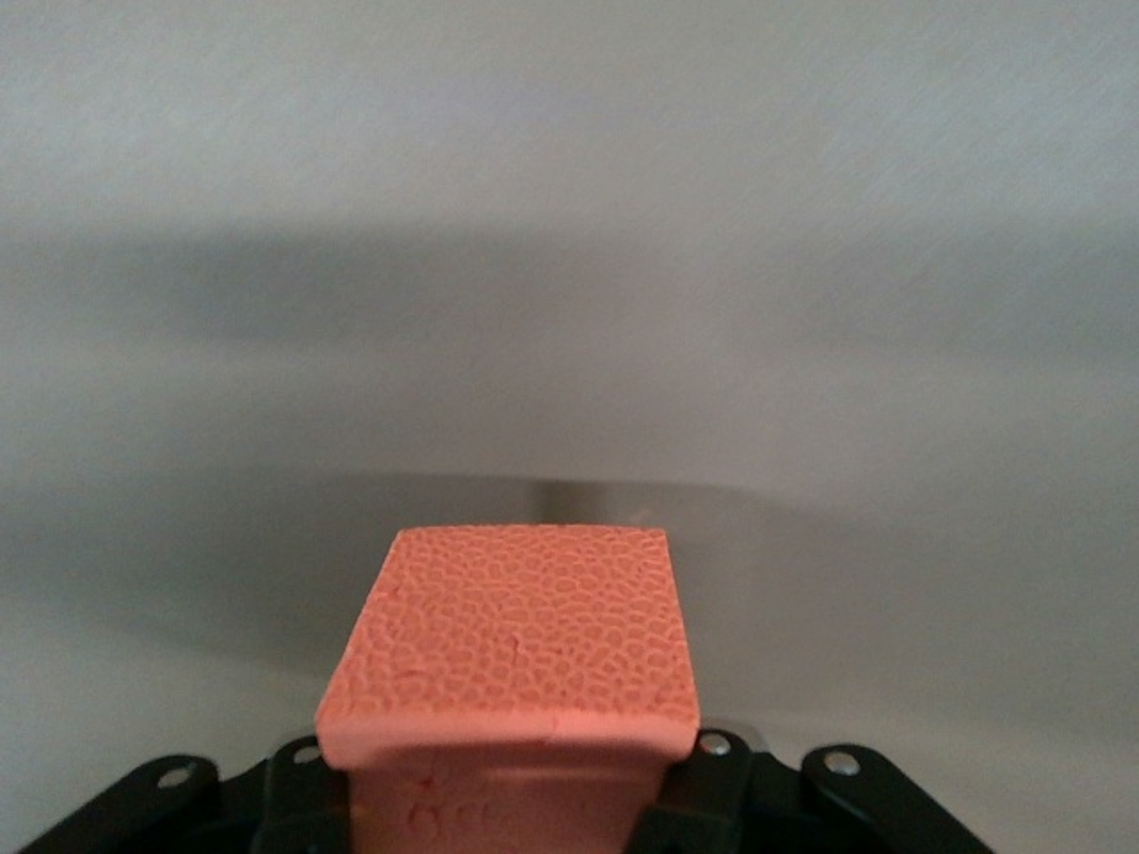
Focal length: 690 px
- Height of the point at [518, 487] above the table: 0.000 m
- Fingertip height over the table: 0.048 m
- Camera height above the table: 0.183 m
